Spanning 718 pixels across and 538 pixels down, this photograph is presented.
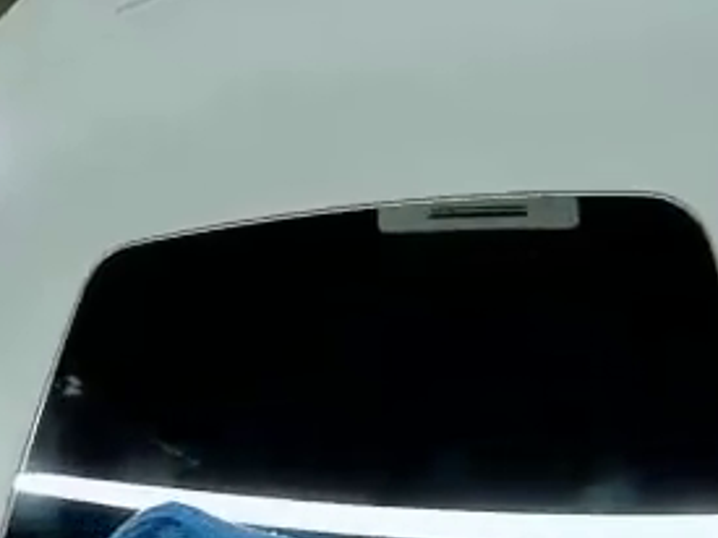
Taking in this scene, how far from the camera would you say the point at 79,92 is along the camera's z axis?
14.85 inches

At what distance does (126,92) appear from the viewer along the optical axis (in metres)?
0.340

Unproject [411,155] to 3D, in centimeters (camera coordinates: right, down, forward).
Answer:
(2.2, -4.5, 21.6)

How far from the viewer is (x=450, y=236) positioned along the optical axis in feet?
0.579

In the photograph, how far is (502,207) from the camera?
0.178 metres

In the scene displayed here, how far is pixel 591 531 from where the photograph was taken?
0.113 m

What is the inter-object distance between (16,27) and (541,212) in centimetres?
84.1

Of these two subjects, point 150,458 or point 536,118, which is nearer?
point 150,458

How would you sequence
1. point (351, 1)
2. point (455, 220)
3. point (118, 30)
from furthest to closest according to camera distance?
point (118, 30) > point (351, 1) > point (455, 220)

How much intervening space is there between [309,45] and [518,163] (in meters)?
0.154

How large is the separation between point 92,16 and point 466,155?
49.5 centimetres

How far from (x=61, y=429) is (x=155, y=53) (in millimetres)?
296

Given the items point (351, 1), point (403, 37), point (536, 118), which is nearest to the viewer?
point (536, 118)

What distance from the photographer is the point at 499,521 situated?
0.120m

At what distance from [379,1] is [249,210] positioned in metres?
0.177

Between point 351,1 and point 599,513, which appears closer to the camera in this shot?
point 599,513

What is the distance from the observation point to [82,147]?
31.4cm

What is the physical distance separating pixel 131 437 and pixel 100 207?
0.147 metres

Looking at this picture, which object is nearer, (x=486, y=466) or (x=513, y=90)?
(x=486, y=466)

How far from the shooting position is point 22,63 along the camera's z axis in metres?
0.520

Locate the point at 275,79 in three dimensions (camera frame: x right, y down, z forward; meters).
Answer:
(-0.038, -0.103, 0.283)

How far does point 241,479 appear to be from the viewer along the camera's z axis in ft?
0.473

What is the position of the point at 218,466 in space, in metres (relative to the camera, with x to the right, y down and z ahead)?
(-0.040, 0.057, 0.148)
